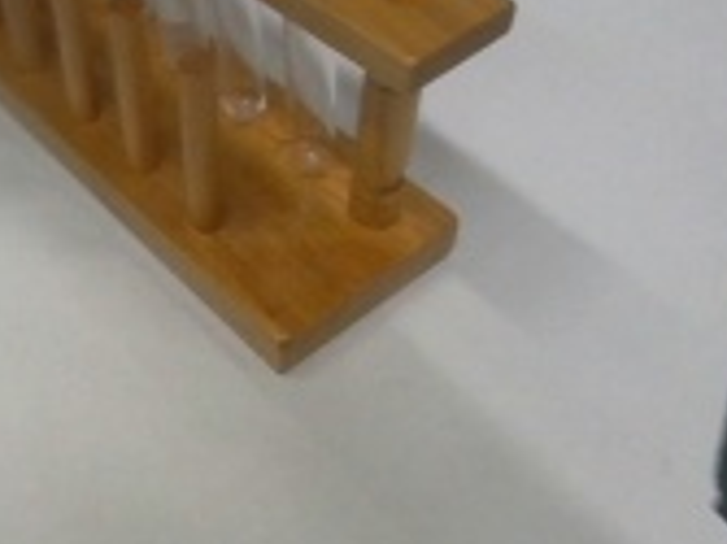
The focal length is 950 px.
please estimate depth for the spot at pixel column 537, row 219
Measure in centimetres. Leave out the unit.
29.8
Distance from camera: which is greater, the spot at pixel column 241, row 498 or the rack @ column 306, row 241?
rack @ column 306, row 241
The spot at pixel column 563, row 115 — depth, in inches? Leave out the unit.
12.9
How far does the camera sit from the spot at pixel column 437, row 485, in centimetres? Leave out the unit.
23.7
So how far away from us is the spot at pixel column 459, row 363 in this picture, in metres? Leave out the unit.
0.260
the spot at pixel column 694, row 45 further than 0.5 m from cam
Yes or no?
No
